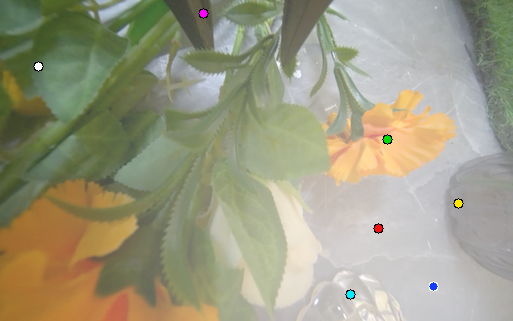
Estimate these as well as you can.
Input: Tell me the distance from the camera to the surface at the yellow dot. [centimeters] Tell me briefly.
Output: 16.4cm or so.
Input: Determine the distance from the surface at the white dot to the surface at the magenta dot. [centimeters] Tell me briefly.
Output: My estimate is 7.0cm.
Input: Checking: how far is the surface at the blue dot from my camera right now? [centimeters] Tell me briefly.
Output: Depth: 16.2cm.
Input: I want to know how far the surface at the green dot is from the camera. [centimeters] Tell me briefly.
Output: It's 10.5cm away.
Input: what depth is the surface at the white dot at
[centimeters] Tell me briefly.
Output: Depth: 7.3cm.
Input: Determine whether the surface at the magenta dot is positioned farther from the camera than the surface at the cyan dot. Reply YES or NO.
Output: NO.
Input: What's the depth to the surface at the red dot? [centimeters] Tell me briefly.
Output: About 15.4cm from the camera.
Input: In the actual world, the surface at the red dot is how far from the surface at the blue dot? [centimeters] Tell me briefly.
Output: 7.6cm or so.
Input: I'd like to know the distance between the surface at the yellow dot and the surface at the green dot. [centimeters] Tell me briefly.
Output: The distance is about 13.3cm.
